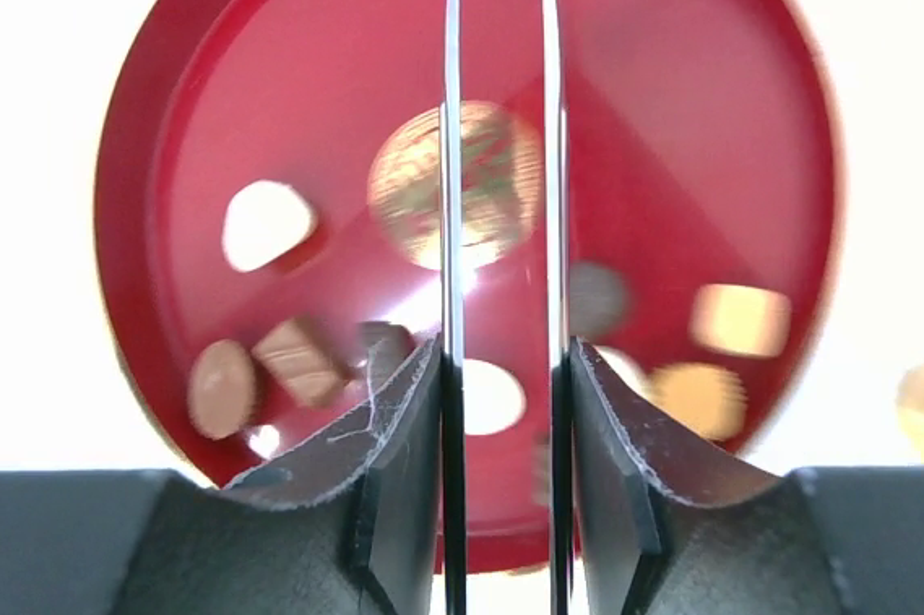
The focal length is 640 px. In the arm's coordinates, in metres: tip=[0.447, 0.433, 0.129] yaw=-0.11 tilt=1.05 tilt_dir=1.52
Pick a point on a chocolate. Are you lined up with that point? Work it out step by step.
Chocolate: at (223, 383)
Spot straight below the gripper: (534, 369)
Error right in the picture ≈ -0.121 m
Error up in the picture ≈ -0.004 m
Picture right, in the arm's axes = (cos(yaw), sin(yaw)) = (cos(-0.11), sin(-0.11)) = (0.994, -0.110)
Picture up, in the arm's axes = (-sin(yaw), cos(yaw)) = (0.110, 0.994)
Move = error right × picture right + error up × picture up = -0.121 × (0.994, -0.110) + (-0.004) × (0.110, 0.994) = (-0.121, 0.009) m
Goal = tip + move = (0.447, 0.433) + (-0.121, 0.009) = (0.326, 0.442) m
Distance to move = √((-0.121)² + 0.009²) = 0.121 m
Lined up (within 0.02 m)? 0.121 ≥ 0.02, so no
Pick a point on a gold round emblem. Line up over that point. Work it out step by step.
Gold round emblem: at (502, 148)
Spot straight below the gripper: (534, 369)
Error right in the picture ≈ -0.012 m
Error up in the picture ≈ 0.091 m
Picture right, in the arm's axes = (cos(yaw), sin(yaw)) = (cos(-0.11), sin(-0.11)) = (0.994, -0.110)
Picture up, in the arm's axes = (-sin(yaw), cos(yaw)) = (0.110, 0.994)
Move = error right × picture right + error up × picture up = -0.012 × (0.994, -0.110) + 0.091 × (0.110, 0.994) = (-0.002, 0.092) m
Goal = tip + move = (0.447, 0.433) + (-0.002, 0.092) = (0.445, 0.525) m
Distance to move = √((-0.002)² + 0.092²) = 0.092 m
Already lined up (within 0.02 m)? 0.092 ≥ 0.02, so no
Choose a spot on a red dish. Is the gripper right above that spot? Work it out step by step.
Red dish: at (284, 54)
Spot straight below the gripper: (534, 369)
Error right in the picture ≈ -0.109 m
Error up in the picture ≈ 0.140 m
Picture right, in the arm's axes = (cos(yaw), sin(yaw)) = (cos(-0.11), sin(-0.11)) = (0.994, -0.110)
Picture up, in the arm's axes = (-sin(yaw), cos(yaw)) = (0.110, 0.994)
Move = error right × picture right + error up × picture up = -0.109 × (0.994, -0.110) + 0.140 × (0.110, 0.994) = (-0.093, 0.151) m
Goal = tip + move = (0.447, 0.433) + (-0.093, 0.151) = (0.354, 0.584) m
Distance to move = √((-0.093)² + 0.151²) = 0.177 m
Lined up (within 0.02 m)? 0.177 ≥ 0.02, so no
